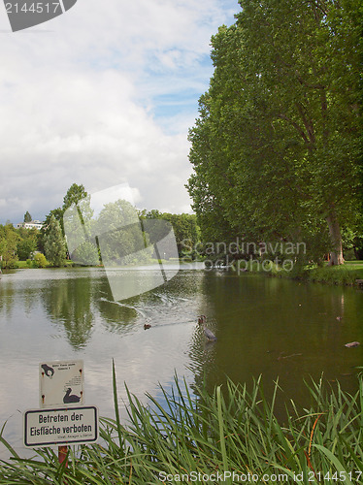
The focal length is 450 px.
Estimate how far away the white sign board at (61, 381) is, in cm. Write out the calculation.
Endpoints: (61, 361), (61, 406)
Actual size ≈ 28.7 cm
Apparent size = 406 − 361 = 45 px
Distance from the camera = focal length × actual size / apparent size = 450 × 28.7 / 45 = 287.0 cm
